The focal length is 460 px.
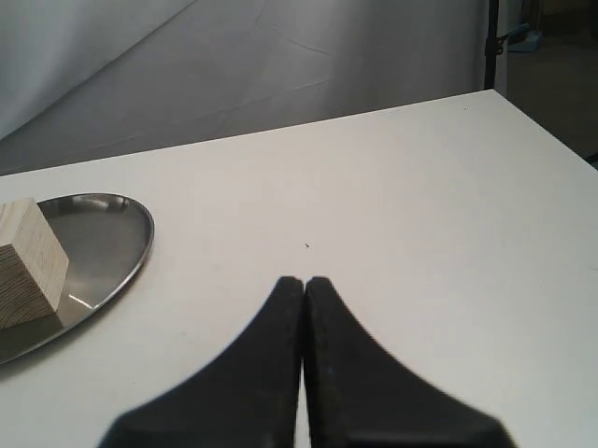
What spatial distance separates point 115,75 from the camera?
42.73 inches

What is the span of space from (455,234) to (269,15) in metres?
0.801

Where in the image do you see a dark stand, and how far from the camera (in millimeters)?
(492, 42), 1050 millimeters

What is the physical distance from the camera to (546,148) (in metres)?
0.517

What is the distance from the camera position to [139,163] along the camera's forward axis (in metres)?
0.660

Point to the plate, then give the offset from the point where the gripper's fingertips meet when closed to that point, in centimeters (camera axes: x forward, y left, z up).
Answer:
(112, 245), offset (36.2, 19.5, -0.9)

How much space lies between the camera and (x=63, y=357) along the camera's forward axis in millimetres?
366

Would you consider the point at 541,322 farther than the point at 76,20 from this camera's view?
No

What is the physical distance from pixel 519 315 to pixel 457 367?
6.7cm

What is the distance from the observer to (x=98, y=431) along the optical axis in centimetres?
30.5

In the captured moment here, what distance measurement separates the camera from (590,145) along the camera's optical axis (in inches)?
76.23

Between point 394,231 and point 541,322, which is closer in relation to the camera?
point 541,322

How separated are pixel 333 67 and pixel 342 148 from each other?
22.50 inches

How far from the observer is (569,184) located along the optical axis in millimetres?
455

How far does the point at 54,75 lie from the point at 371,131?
814 millimetres

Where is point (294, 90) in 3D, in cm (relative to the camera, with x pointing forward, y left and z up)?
(114.0, 0.8, 28.5)

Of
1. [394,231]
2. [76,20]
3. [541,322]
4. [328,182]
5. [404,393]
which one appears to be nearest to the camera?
[404,393]

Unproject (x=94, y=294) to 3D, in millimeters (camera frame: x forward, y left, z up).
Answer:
(421, 184, -81)

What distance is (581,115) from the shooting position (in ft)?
7.129
